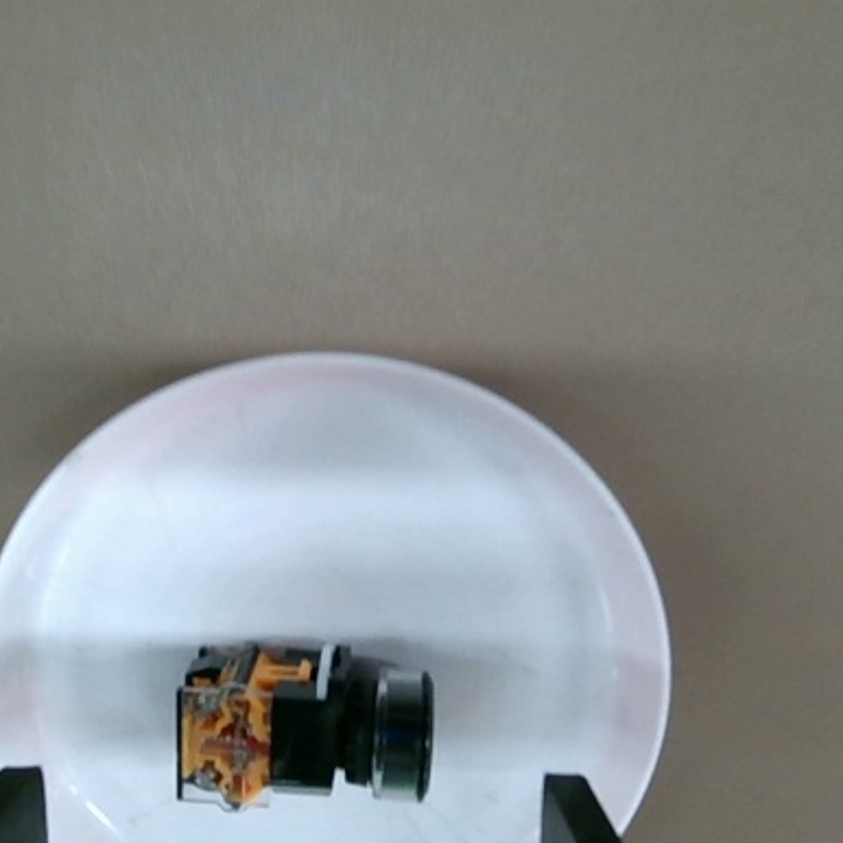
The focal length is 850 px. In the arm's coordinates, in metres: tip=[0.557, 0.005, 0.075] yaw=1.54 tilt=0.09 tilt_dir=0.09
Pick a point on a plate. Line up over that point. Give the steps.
Plate: at (309, 483)
Going straight down, the gripper lands at: (310, 671)
Gap right in the image ≈ 0.001 m
Gap up in the image ≈ 0.046 m
Image right, in the arm's axes = (cos(yaw), sin(yaw)) = (cos(1.54), sin(1.54)) = (0.031, 1.000)
Image up, in the arm's axes = (-sin(yaw), cos(yaw)) = (-1.000, 0.031)
Move = gap right × image right + gap up × image up = 0.001 × (0.031, 1.000) + 0.046 × (-1.000, 0.031) = (-0.046, 0.002) m
New position = tip + move = (0.557, 0.005) + (-0.046, 0.002) = (0.511, 0.007) m
Length of the move = √((-0.046)² + 0.002²) = 0.046 m
Lined up before the move (within 0.02 m)? 0.046 ≥ 0.02, so no
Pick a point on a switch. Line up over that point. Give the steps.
Switch: at (298, 726)
Going straight down, the gripper lands at: (310, 671)
Gap right in the image ≈ -0.004 m
Gap up in the image ≈ -0.011 m
Image right, in the arm's axes = (cos(yaw), sin(yaw)) = (cos(1.54), sin(1.54)) = (0.031, 1.000)
Image up, in the arm's axes = (-sin(yaw), cos(yaw)) = (-1.000, 0.031)
Move = gap right × image right + gap up × image up = -0.004 × (0.031, 1.000) + (-0.011) × (-1.000, 0.031) = (0.011, -0.004) m
New position = tip + move = (0.557, 0.005) + (0.011, -0.004) = (0.568, 0.001) m
Length of the move = √(0.011² + (-0.004)²) = 0.012 m
Lined up before the move (within 0.02 m)? 0.012 < 0.02, so yes
